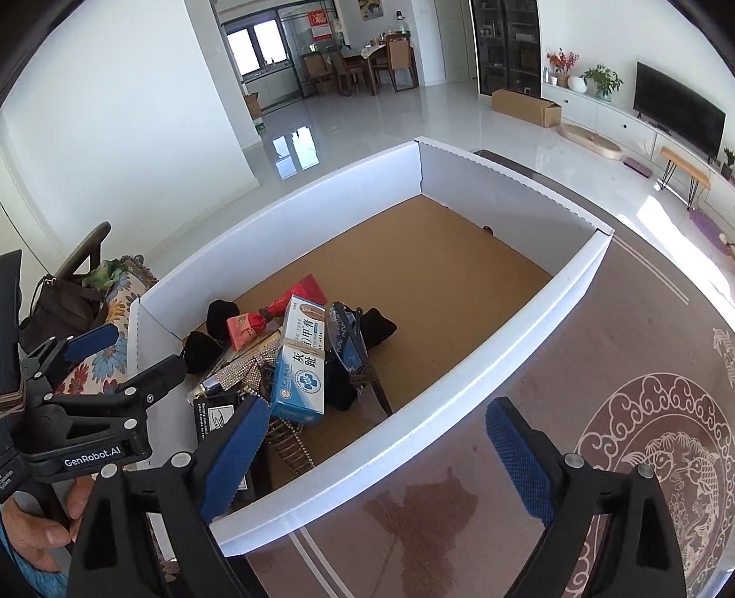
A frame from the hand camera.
Between the point at (584, 377) and the point at (389, 566), the greater distance from the camera belongs to the point at (584, 377).
Between the point at (307, 316) and the point at (457, 114), the greater distance from the camera belongs to the point at (457, 114).
Between the point at (460, 123) and the point at (543, 252), the greater distance from the camera belongs to the point at (460, 123).
The point at (399, 362) has a depth from the camera of 0.282 m.
